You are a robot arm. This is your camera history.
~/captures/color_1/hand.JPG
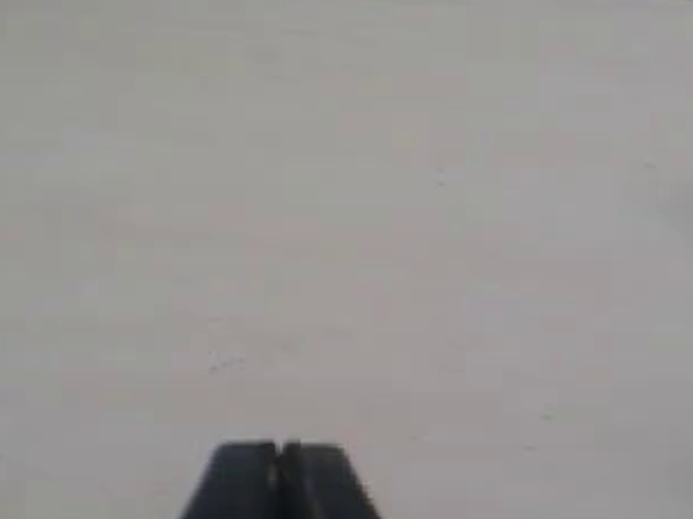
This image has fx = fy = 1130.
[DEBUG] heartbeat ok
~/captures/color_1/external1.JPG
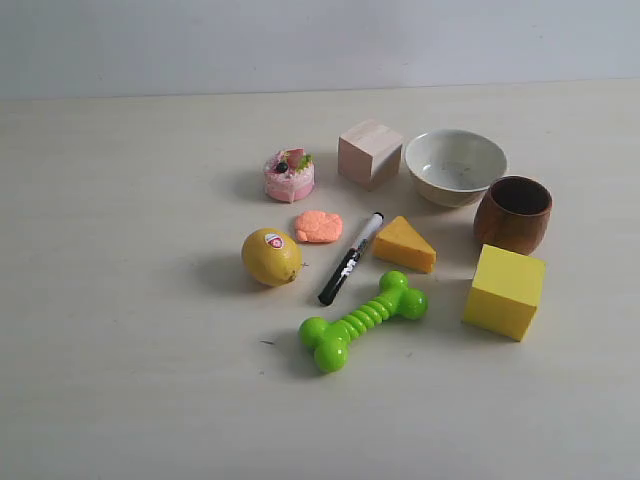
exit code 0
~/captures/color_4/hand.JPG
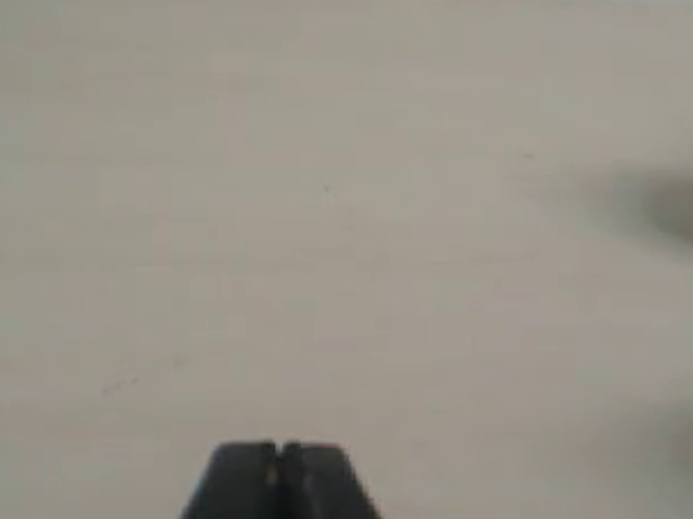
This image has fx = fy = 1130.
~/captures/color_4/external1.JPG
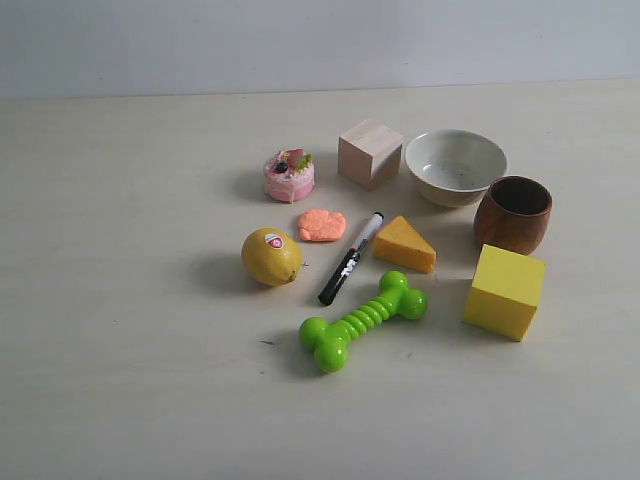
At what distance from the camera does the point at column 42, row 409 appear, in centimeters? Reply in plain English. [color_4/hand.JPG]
The estimated depth of the point at column 42, row 409 from the camera is 33.2 centimeters.

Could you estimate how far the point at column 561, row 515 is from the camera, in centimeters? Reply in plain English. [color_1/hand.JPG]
The estimated depth of the point at column 561, row 515 from the camera is 31.7 centimeters.

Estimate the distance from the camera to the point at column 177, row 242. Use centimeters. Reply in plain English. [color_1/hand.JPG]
Along the camera's viewing axis, the point at column 177, row 242 is 39.5 centimeters out.

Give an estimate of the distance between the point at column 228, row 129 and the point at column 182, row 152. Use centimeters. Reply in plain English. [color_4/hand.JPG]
The point at column 228, row 129 and the point at column 182, row 152 are 2.9 centimeters apart.

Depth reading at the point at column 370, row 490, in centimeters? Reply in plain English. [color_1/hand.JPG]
The range from the camera to the point at column 370, row 490 is 31.5 centimeters.

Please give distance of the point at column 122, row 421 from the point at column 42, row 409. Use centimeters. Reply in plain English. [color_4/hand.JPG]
The vector from the point at column 122, row 421 to the point at column 42, row 409 has a length of 2.4 centimeters.

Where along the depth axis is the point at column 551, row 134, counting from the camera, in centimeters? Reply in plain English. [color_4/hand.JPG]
The z-distance from the camera to the point at column 551, row 134 is 50.8 centimeters.

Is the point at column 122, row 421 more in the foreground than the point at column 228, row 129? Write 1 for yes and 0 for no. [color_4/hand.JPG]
1

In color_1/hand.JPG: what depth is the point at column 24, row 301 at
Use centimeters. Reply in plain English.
From the lens, the point at column 24, row 301 is about 35.8 centimeters away.

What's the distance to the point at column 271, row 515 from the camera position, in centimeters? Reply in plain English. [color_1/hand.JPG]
The camera is separated from the point at column 271, row 515 by 9.8 centimeters.

